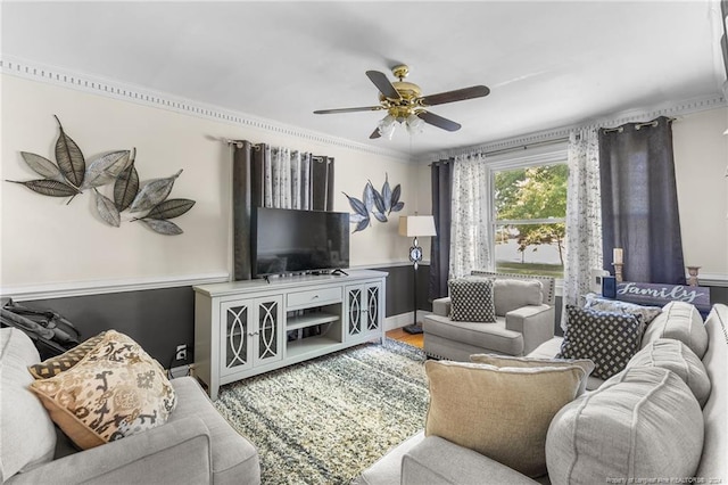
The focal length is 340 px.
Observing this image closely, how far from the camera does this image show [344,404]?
2.59 m

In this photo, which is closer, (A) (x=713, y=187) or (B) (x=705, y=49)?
(B) (x=705, y=49)

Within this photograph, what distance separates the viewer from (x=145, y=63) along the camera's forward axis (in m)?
2.34

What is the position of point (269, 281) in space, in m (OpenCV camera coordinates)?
(-0.90, 0.37, 3.23)

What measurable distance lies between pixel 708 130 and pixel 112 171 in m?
4.88

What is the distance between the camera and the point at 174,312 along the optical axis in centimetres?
295

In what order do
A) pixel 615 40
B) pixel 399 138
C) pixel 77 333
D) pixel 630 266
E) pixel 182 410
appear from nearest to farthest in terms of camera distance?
1. pixel 182 410
2. pixel 615 40
3. pixel 77 333
4. pixel 630 266
5. pixel 399 138

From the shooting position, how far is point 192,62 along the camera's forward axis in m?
2.32

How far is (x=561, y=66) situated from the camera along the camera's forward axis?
2363 mm

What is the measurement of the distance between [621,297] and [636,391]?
105 inches

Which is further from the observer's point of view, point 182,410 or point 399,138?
point 399,138

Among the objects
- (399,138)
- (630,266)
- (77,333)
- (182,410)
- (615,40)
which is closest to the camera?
(182,410)

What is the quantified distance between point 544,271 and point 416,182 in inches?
85.2

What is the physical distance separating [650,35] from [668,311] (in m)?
1.62

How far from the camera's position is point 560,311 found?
3748mm

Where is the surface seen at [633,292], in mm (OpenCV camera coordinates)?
(2379, 438, 3016)

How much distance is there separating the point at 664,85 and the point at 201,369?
4.37 meters

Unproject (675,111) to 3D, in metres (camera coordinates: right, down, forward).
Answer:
(2.75, -1.16, 3.02)

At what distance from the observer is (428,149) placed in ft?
15.5

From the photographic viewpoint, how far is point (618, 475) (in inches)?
27.6

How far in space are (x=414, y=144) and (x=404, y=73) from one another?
7.01 ft

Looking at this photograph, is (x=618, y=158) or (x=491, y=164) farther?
(x=491, y=164)

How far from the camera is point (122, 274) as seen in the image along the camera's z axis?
2.71m
